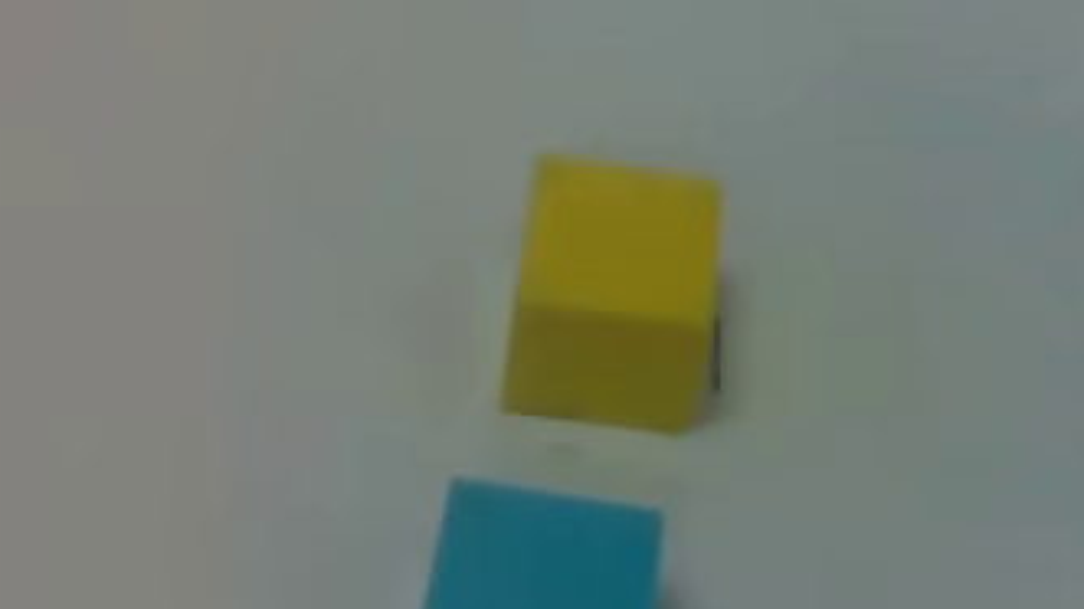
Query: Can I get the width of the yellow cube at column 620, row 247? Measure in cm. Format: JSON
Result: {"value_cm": 3.9}
